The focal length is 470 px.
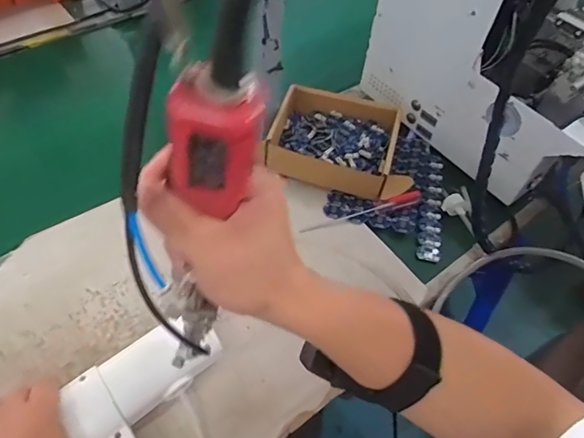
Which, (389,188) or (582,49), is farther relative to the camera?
(389,188)

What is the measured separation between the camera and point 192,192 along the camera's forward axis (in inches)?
9.21

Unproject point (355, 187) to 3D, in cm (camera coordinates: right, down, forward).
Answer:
(8.4, -4.2, 62.1)

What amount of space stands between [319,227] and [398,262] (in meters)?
0.11

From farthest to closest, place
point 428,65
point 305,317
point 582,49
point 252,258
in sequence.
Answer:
1. point 428,65
2. point 582,49
3. point 305,317
4. point 252,258

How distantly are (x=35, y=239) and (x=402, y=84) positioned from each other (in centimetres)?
52.5

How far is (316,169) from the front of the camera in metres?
0.62

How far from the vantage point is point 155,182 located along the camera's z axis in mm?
252

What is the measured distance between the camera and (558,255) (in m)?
0.52

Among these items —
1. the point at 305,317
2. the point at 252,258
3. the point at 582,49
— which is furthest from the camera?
the point at 582,49

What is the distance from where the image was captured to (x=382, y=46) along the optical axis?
2.197 feet

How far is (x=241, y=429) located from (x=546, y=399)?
28.2cm

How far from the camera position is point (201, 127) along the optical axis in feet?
0.65

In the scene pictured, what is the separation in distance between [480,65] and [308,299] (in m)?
0.41

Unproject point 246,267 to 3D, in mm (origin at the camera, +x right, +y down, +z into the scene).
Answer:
(-25, 27, 263)

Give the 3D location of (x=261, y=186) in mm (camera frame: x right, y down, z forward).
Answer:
(-17, -18, 261)

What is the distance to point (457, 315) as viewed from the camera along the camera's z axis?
1239 mm

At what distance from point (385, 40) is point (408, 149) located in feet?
0.52

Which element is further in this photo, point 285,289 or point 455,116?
point 455,116

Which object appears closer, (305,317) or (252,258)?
(252,258)

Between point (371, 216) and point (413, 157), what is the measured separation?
0.13 meters

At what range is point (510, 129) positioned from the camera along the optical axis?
1.888 ft

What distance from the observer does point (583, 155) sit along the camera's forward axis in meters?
0.52
